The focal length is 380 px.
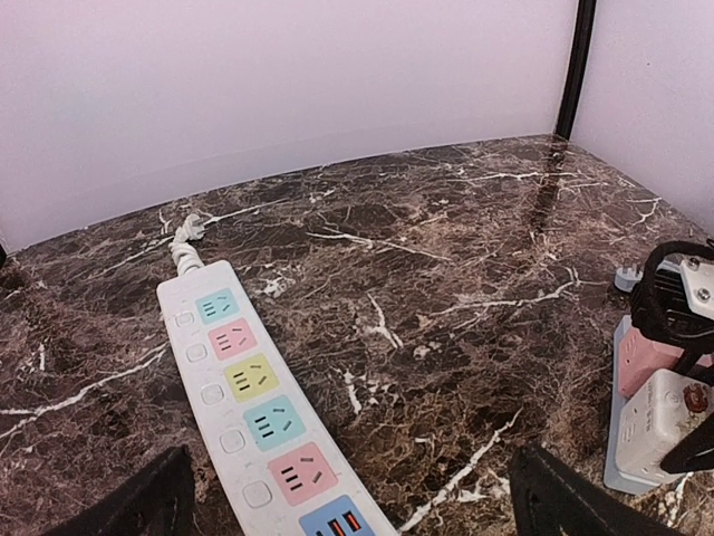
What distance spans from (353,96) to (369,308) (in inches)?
14.91

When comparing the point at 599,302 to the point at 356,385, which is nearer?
the point at 356,385

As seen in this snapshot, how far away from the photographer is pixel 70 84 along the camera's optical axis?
0.383 meters

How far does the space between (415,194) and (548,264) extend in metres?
0.205

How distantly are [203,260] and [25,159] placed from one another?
34.4cm

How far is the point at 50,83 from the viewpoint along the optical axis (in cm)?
36.7

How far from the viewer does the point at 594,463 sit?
0.226m

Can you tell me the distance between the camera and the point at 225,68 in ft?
1.540

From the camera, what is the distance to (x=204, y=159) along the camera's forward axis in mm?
538

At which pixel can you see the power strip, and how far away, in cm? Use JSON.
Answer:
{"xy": [251, 380], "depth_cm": 26.4}

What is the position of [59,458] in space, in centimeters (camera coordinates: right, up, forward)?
(-23.8, -15.6, 22.7)

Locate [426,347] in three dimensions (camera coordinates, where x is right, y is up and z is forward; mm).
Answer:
(68, -68, 322)

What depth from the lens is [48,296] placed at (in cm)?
37.0

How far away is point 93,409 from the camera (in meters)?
0.266

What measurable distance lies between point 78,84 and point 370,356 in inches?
20.01

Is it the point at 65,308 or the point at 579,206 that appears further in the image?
the point at 579,206

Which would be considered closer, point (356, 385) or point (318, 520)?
point (318, 520)

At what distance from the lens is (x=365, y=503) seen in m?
0.197
